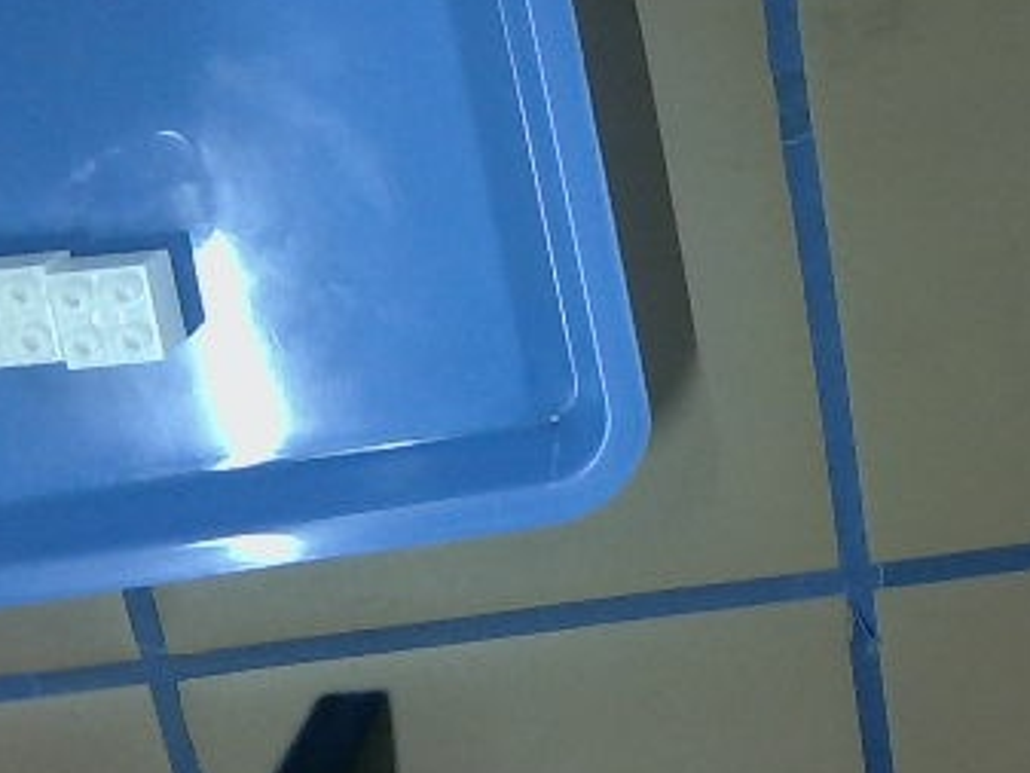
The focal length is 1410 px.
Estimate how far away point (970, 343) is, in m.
0.465
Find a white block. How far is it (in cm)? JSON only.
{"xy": [117, 316], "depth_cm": 44.2}
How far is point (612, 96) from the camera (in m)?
0.446
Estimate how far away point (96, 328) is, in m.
0.443
